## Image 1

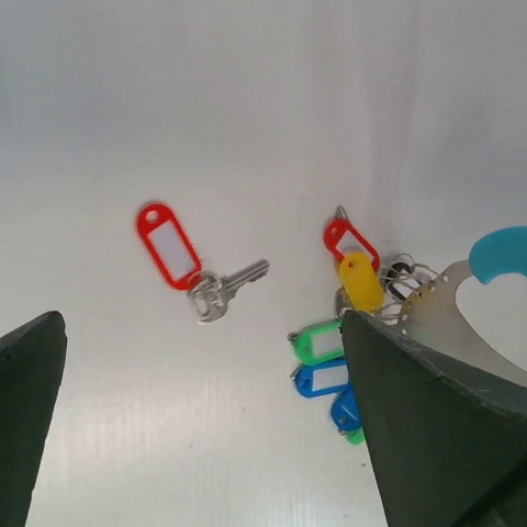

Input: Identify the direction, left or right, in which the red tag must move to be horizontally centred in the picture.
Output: Right.
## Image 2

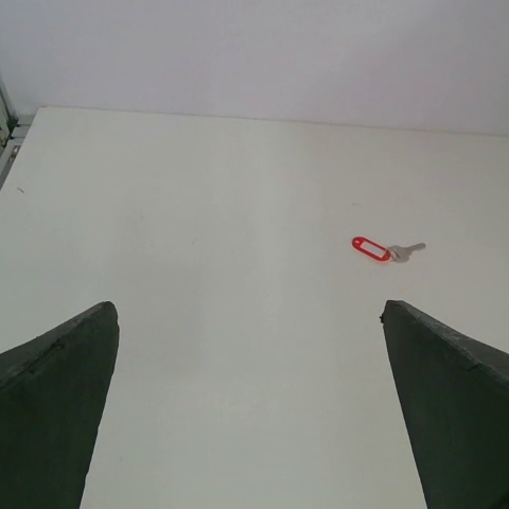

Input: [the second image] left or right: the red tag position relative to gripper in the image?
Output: Right.
